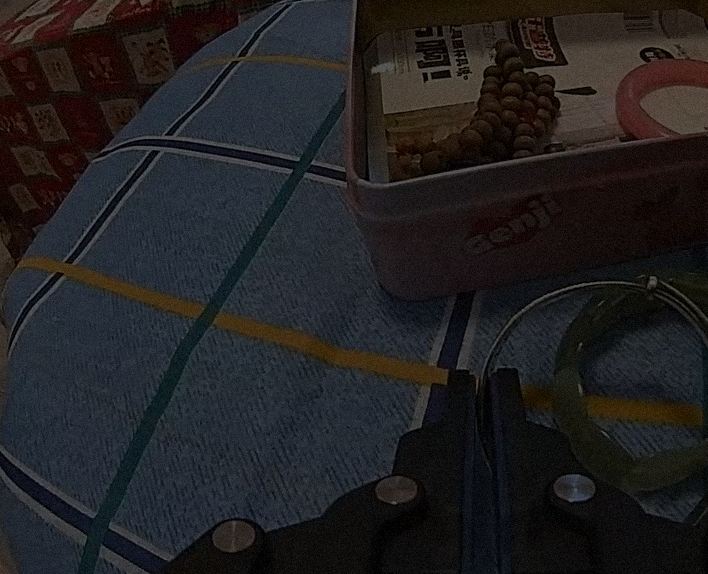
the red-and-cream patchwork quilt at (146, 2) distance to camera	531mm.
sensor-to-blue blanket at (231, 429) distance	142mm.
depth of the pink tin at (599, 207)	136mm.
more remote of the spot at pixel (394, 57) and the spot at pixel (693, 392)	The spot at pixel (394, 57).
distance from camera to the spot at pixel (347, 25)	285mm.
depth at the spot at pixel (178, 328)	167mm.
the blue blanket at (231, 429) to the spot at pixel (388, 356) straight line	51mm.
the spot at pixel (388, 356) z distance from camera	154mm.
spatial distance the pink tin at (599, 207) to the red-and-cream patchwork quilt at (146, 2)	601mm.
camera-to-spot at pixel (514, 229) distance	143mm.
